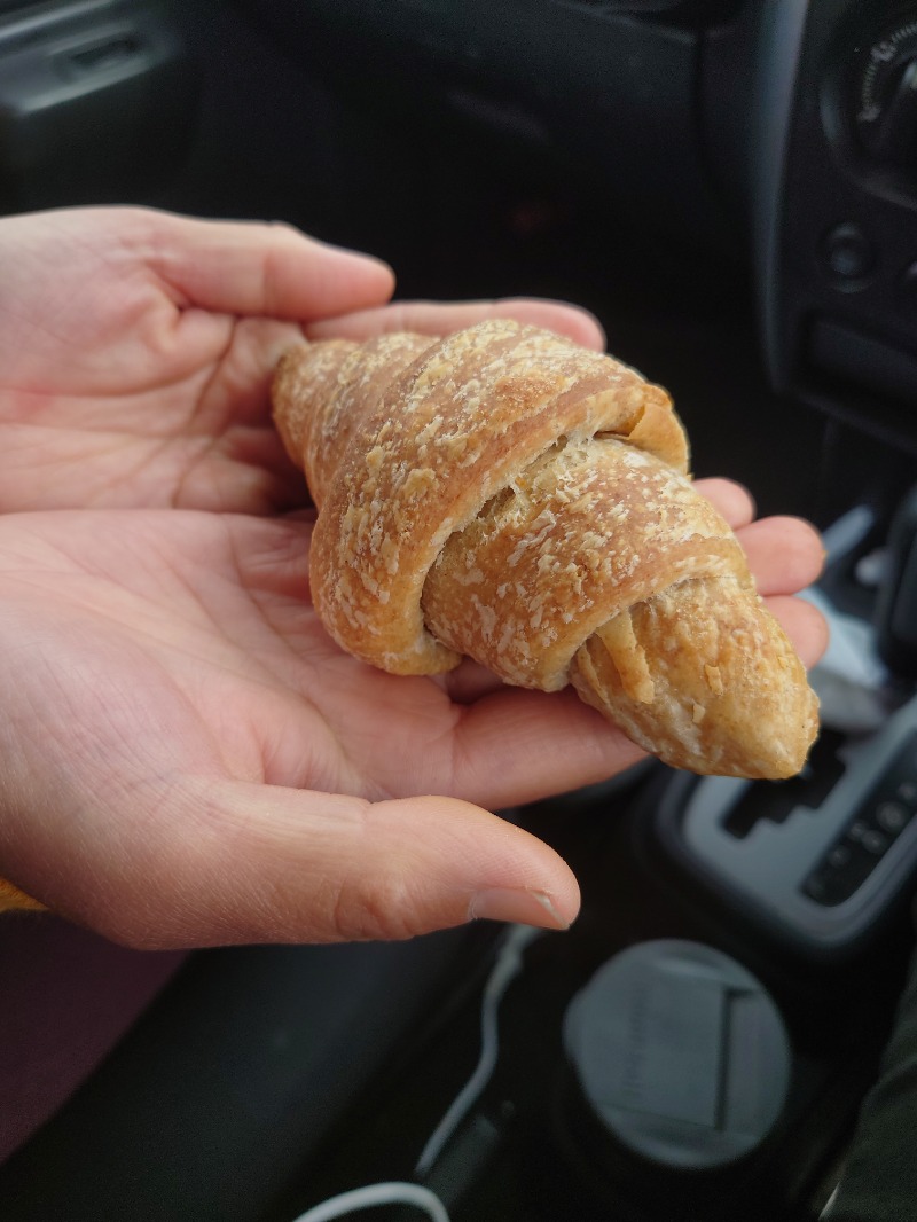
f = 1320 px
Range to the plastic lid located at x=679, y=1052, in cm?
About 48.0 centimeters.
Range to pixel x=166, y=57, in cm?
About 61.3 centimeters.
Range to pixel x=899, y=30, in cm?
About 44.9 centimeters.
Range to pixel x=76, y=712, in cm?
About 37.0 centimeters.
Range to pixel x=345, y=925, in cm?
About 35.1 centimeters.
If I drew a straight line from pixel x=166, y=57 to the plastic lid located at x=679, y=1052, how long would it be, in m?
0.488 meters or so.
